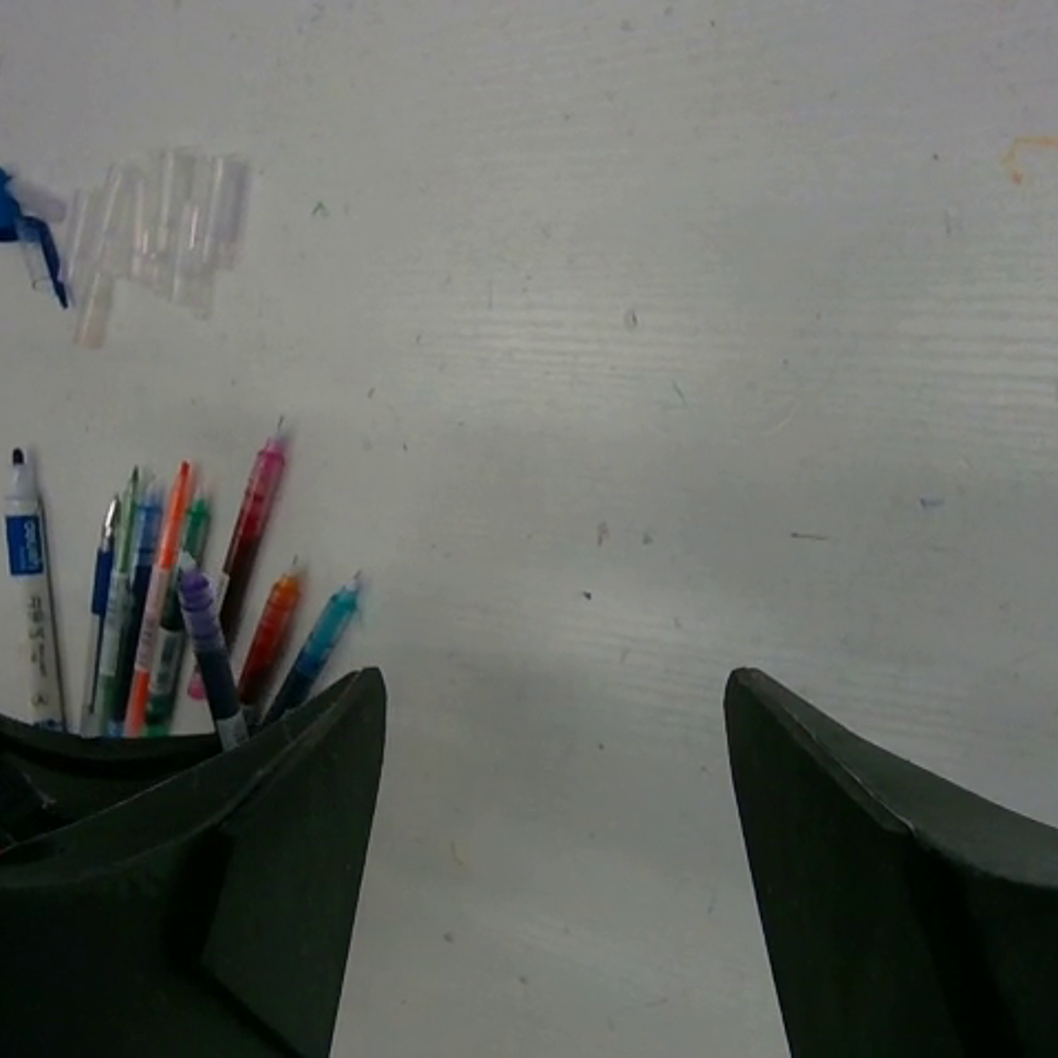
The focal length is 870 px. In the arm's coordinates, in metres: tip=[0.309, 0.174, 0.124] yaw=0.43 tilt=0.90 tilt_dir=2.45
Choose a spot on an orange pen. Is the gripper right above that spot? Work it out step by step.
Orange pen: at (276, 616)
Where the gripper would land: (749, 573)
Error right in the picture ~ -0.181 m
Error up in the picture ~ -0.027 m
Picture right, in the arm's axes = (cos(yaw), sin(yaw)) = (cos(0.43), sin(0.43)) = (0.909, 0.417)
Picture up, in the arm's axes = (-sin(yaw), cos(yaw)) = (-0.417, 0.909)
Move = error right * picture right + error up * picture up = -0.181 * (0.909, 0.417) + (-0.027) * (-0.417, 0.909) = (-0.153, -0.100) m
Goal = tip + move = (0.309, 0.174) + (-0.153, -0.100) = (0.156, 0.074) m
Distance to move = sqrt((-0.153)**2 + (-0.100)**2) = 0.183 m
Lined up (within 0.02 m)? 0.183 >= 0.02, so no
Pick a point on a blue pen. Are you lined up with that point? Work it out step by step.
Blue pen: at (340, 607)
Where the gripper would land: (749, 573)
Error right in the picture ~ -0.153 m
Error up in the picture ~ -0.022 m
Picture right, in the arm's axes = (cos(yaw), sin(yaw)) = (cos(0.43), sin(0.43)) = (0.909, 0.417)
Picture up, in the arm's axes = (-sin(yaw), cos(yaw)) = (-0.417, 0.909)
Move = error right * picture right + error up * picture up = -0.153 * (0.909, 0.417) + (-0.022) * (-0.417, 0.909) = (-0.130, -0.084) m
Goal = tip + move = (0.309, 0.174) + (-0.130, -0.084) = (0.179, 0.090) m
Distance to move = sqrt((-0.130)**2 + (-0.084)**2) = 0.155 m
Lined up (within 0.02 m)? 0.155 >= 0.02, so no
